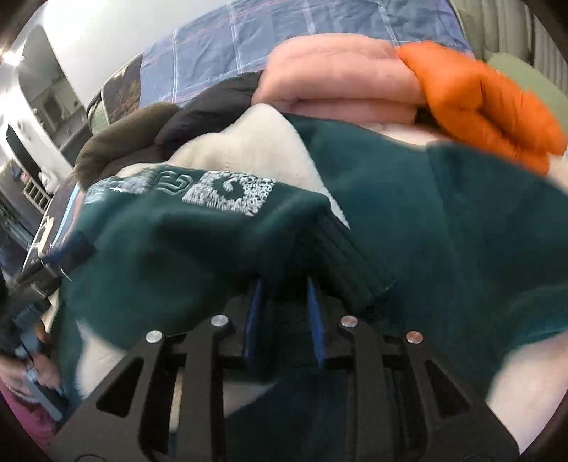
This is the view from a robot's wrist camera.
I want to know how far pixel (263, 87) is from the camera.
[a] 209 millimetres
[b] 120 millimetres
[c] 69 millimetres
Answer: [a]
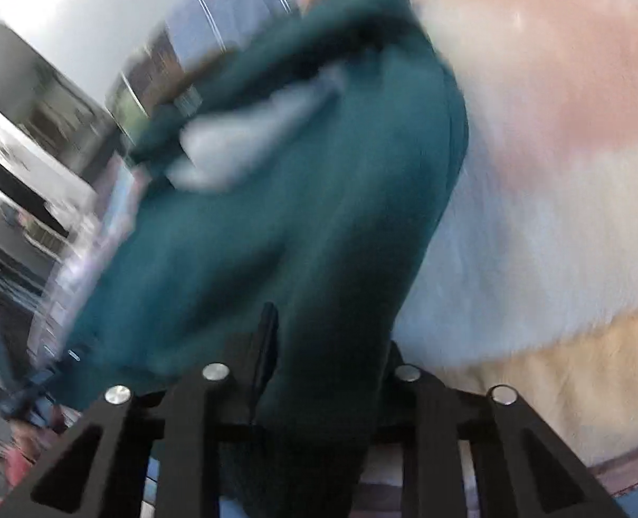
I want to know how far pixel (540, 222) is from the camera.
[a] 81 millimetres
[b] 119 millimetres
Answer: [b]
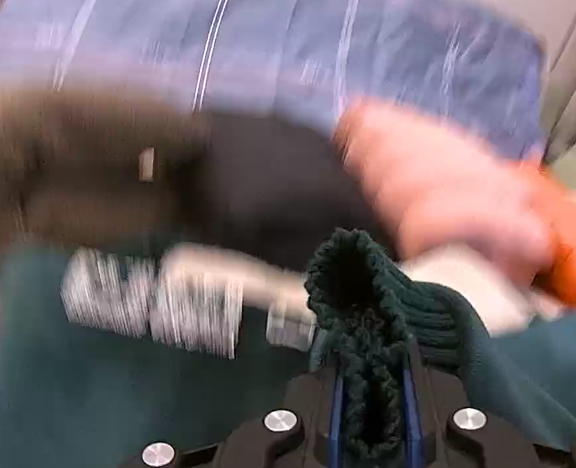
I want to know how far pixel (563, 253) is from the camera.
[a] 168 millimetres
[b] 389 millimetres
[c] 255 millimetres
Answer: [b]
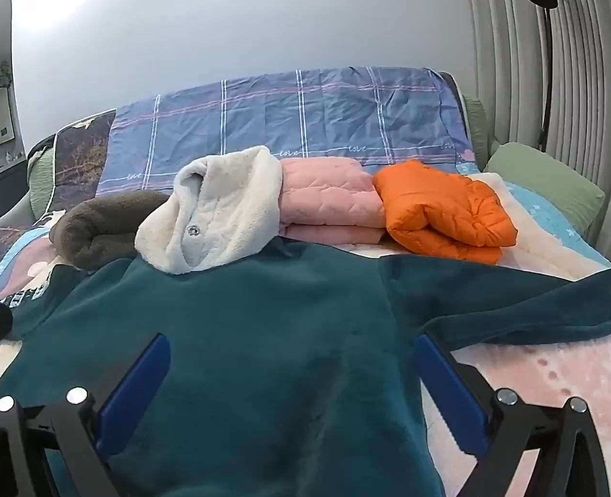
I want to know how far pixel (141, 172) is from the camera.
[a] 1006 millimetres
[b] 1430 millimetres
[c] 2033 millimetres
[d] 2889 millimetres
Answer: [a]
